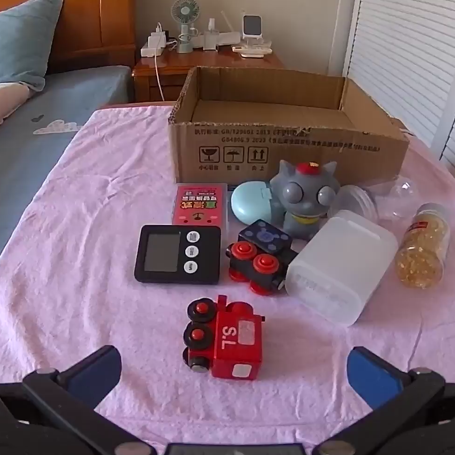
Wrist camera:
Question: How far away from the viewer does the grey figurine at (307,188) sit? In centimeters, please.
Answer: 27.7cm

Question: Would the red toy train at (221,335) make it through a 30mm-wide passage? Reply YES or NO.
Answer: NO

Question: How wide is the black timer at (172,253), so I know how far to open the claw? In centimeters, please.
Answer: 7.0cm

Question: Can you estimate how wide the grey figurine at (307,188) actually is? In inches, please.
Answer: 2.0in

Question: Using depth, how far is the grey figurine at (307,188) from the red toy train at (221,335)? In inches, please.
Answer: 5.6in

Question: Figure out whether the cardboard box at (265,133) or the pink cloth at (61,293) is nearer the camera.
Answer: the pink cloth

